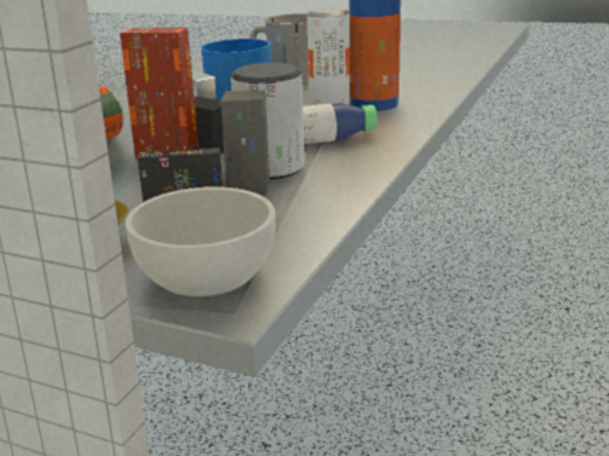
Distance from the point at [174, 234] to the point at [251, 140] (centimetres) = 14.9
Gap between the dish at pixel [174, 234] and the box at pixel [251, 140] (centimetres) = 10.9
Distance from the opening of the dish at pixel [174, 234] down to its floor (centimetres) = 4.8
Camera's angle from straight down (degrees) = 65
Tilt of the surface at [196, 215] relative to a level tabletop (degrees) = 76
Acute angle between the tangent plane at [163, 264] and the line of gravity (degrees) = 8
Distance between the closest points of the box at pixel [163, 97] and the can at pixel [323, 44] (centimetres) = 19.6
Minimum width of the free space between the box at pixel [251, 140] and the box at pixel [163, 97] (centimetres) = 8.1
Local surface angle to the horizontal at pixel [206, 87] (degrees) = 89
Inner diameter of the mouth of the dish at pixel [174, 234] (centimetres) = 11.0
